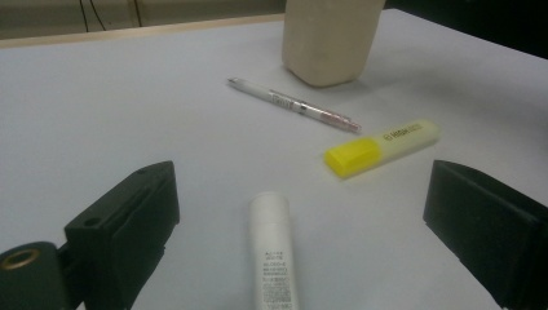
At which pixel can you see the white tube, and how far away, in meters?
[272,252], 0.137 meters

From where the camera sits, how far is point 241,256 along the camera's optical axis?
160 mm

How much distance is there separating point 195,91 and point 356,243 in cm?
21.3

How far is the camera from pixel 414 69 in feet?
1.268

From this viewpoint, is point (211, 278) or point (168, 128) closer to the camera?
point (211, 278)

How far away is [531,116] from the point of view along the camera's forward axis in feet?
1.031

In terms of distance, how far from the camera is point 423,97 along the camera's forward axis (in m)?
0.326

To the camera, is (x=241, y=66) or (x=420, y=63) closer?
(x=241, y=66)

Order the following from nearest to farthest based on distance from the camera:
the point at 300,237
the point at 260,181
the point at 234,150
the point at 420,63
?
the point at 300,237 → the point at 260,181 → the point at 234,150 → the point at 420,63

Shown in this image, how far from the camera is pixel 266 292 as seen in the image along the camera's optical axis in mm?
125

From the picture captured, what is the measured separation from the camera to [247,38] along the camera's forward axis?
1.351ft

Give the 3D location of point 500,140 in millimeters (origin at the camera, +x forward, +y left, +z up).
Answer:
(273, -222, 15)

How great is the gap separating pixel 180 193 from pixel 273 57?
0.802 feet

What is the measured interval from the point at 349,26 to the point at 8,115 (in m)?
0.311

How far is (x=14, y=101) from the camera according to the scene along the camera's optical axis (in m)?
0.249

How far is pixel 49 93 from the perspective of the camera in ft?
0.861

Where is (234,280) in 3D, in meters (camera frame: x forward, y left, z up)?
(0.149, 0.021, -0.067)

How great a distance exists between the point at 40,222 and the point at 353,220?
191 millimetres
